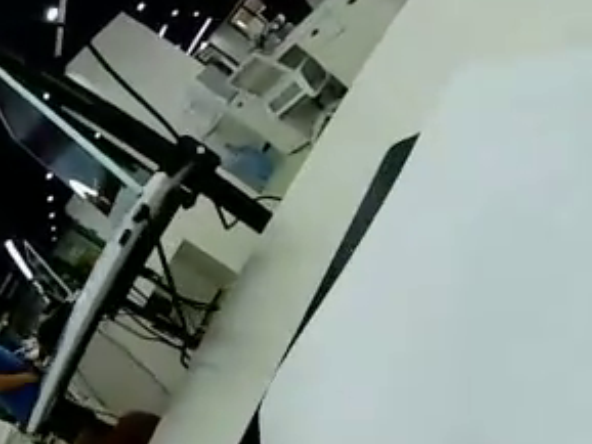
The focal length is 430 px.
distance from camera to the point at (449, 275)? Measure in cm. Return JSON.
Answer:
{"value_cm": 18.8}
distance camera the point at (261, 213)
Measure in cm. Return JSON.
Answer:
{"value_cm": 57.7}
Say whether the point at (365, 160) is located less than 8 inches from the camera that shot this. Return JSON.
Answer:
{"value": false}
